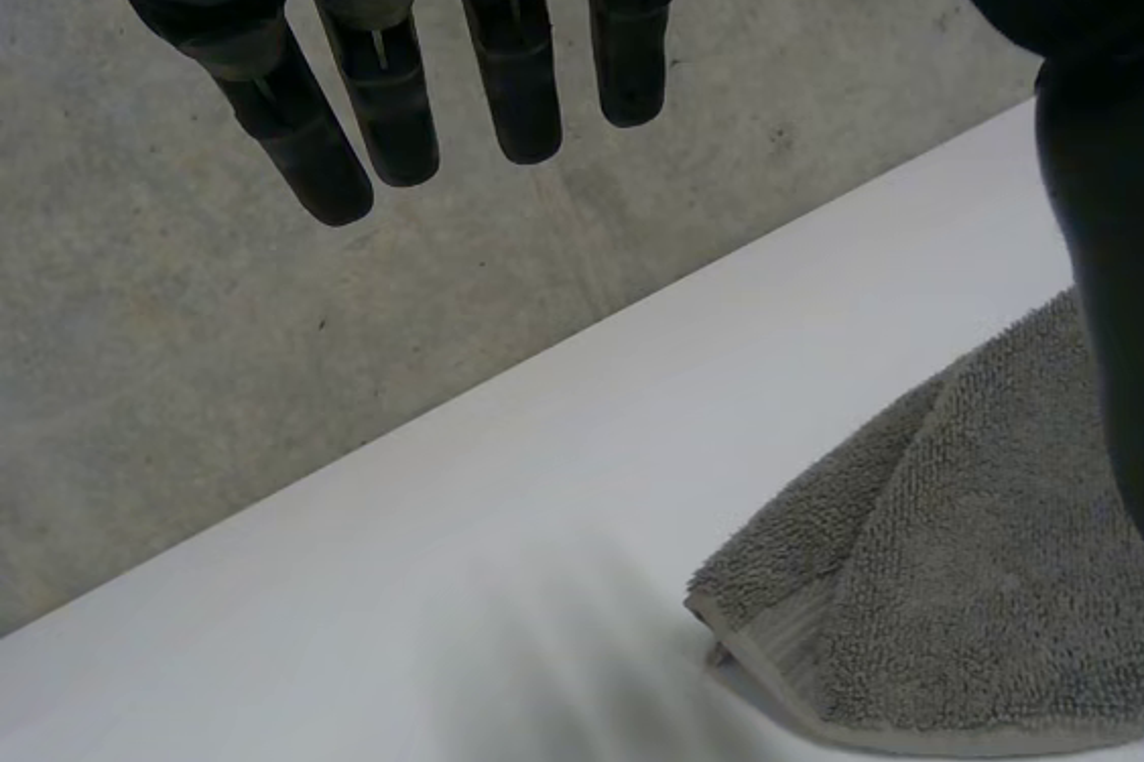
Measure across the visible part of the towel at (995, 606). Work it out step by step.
Real span ~ 14.2 cm
Edge pixels: (862, 427), (1099, 747)
Apparent span = sqrt((1099 - 862)**2 + (747 - 427)**2) = 398 px
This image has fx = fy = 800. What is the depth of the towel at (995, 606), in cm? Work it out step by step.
Depth = focal length * real span / apparent span = 800 * 14.2 / 398 = 28.5 cm
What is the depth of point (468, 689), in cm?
34.7
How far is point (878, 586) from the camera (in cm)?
29.3
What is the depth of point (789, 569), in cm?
30.9
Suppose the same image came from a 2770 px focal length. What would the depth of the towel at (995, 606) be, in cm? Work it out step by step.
Depth = focal length * real span / apparent span = 2770 * 14.2 / 398 = 98.8 cm
